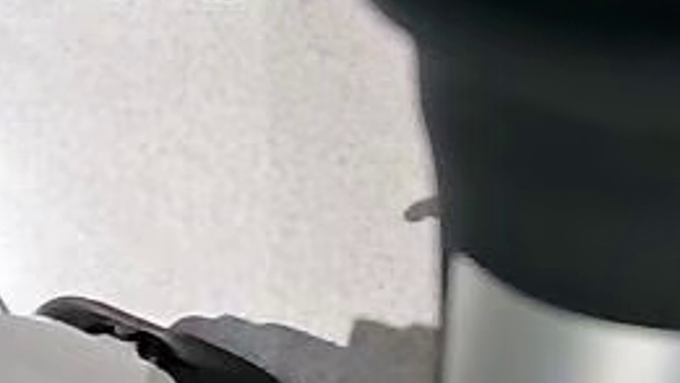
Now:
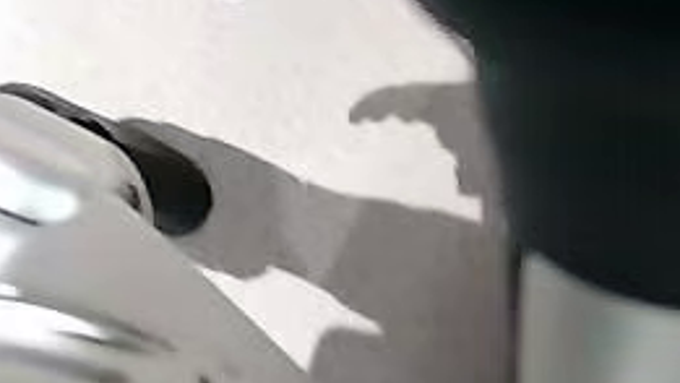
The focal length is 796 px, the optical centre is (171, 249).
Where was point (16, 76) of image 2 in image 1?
[70, 289]
